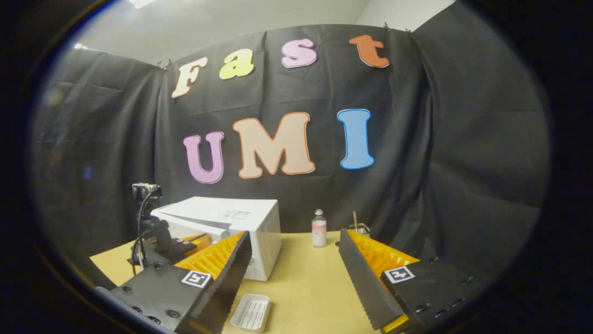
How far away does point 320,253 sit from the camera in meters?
0.602

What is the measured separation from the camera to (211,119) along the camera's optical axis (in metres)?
0.802

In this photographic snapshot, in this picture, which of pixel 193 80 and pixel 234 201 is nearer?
pixel 234 201

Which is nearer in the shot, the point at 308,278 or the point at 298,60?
the point at 308,278

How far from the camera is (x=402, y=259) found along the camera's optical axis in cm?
8.2

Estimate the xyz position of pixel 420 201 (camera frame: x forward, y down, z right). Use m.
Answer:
(0.719, 0.210, 0.646)

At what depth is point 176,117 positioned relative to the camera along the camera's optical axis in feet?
2.747

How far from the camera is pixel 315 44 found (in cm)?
68.9

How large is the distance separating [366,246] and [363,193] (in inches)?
27.22

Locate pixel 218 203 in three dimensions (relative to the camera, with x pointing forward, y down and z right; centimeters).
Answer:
(63.7, 16.8, -31.3)

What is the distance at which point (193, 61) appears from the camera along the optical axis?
78.8 cm

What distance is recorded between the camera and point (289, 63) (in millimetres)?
728

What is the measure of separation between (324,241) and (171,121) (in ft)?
3.751

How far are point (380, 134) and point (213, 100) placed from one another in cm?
86.9

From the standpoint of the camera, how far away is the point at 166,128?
855 mm

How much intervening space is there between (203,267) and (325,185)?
714 millimetres

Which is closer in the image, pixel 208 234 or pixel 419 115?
pixel 208 234
